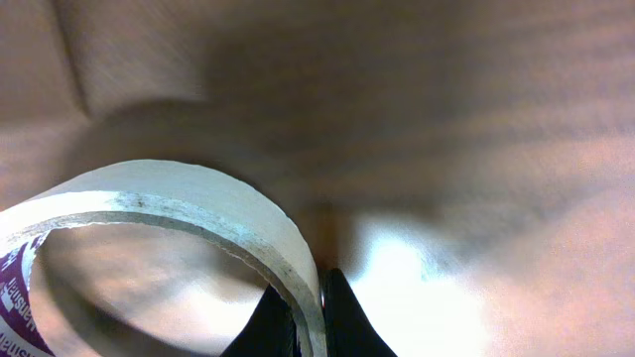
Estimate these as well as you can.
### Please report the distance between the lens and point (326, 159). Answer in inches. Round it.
Roughly 3 inches.

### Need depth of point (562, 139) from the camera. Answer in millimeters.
Its depth is about 84 millimeters.

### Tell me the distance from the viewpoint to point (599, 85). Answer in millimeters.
It's about 80 millimeters away.

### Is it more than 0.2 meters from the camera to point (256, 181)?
No.

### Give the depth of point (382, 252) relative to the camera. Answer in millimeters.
It's about 95 millimeters away.

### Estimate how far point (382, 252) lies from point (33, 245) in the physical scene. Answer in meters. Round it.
Best guess: 0.10 meters.

